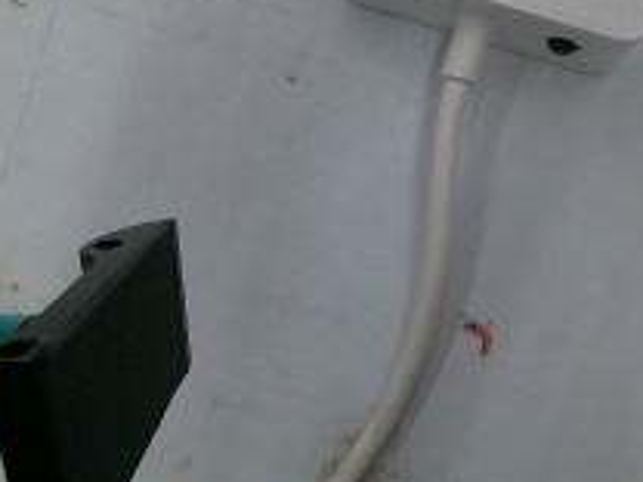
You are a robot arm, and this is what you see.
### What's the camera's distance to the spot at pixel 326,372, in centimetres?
19.9 centimetres

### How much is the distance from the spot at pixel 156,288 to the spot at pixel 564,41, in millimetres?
130 millimetres

